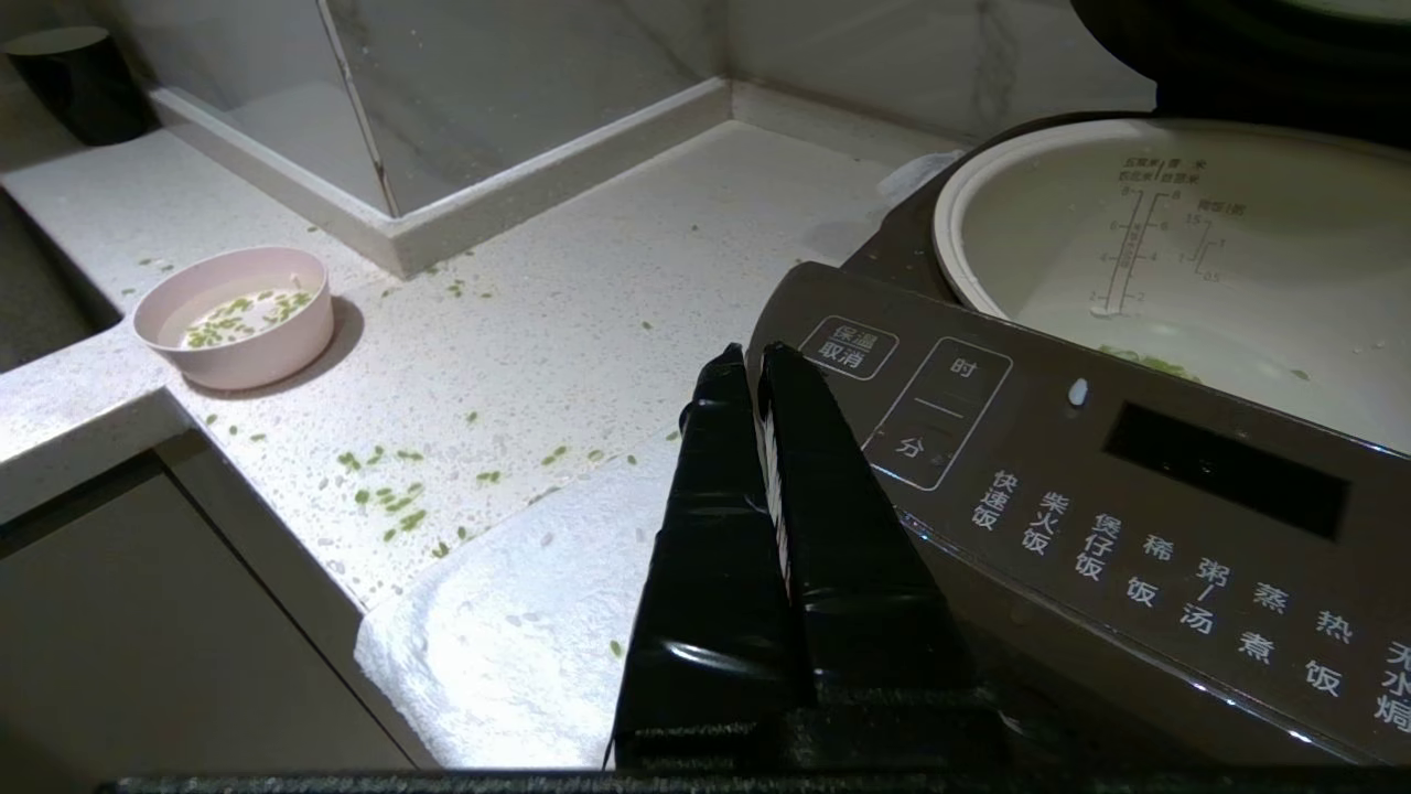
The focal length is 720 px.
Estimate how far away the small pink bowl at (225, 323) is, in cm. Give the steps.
True size ≈ 12.2 cm
Edges: (146, 343), (329, 297)
Size in the image = √((329 - 146)² + (343 - 297)²) = 189 px
Distance = focal length × true size / size in the image = 720 × 12.2 / 189 = 46.5 cm
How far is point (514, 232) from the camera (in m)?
0.622
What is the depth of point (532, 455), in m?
0.429
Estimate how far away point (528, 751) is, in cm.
30.2
